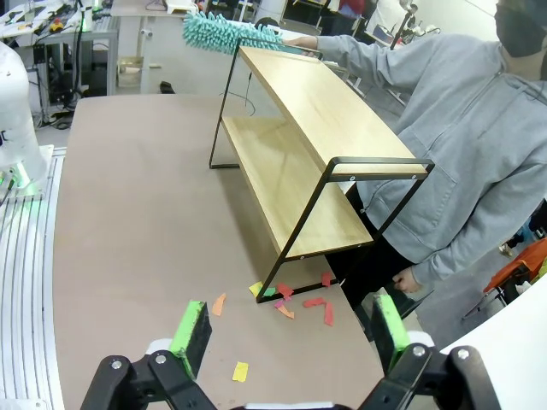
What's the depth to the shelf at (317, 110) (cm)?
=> 43 centimeters
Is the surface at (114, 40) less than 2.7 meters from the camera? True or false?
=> True
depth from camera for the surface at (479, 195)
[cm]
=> 50 centimeters
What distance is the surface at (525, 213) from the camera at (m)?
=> 0.45 meters
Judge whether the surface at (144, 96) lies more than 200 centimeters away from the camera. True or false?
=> False
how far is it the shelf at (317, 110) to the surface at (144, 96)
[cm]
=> 76 centimeters
